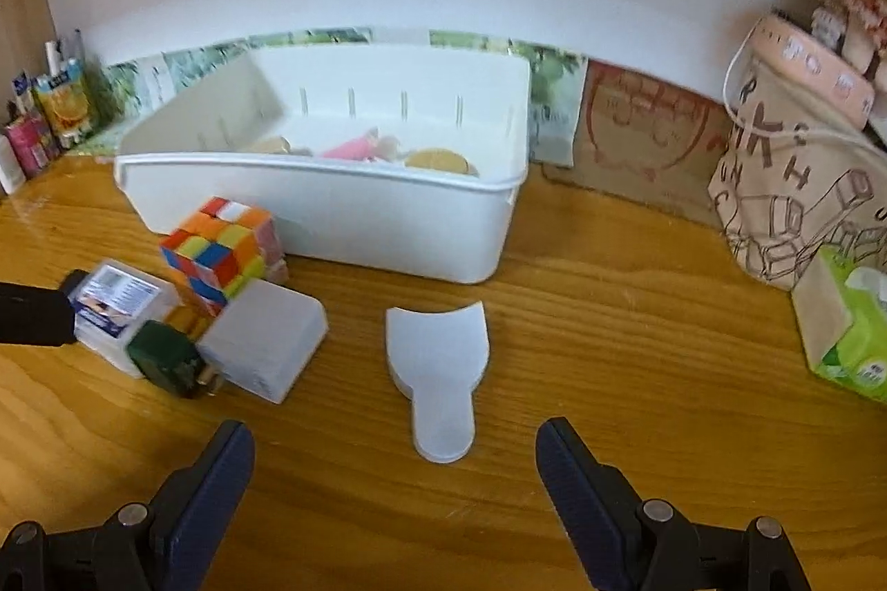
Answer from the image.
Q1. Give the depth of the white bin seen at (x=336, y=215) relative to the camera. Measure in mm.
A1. around 251 mm

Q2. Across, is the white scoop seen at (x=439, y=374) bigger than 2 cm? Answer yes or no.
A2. yes

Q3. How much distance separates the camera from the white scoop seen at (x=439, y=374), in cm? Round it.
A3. around 21 cm

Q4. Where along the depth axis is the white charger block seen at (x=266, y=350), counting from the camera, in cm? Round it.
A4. around 21 cm

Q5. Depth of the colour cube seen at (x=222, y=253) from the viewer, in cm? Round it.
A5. around 22 cm

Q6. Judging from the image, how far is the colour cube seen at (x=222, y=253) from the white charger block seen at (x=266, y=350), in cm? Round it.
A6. around 6 cm

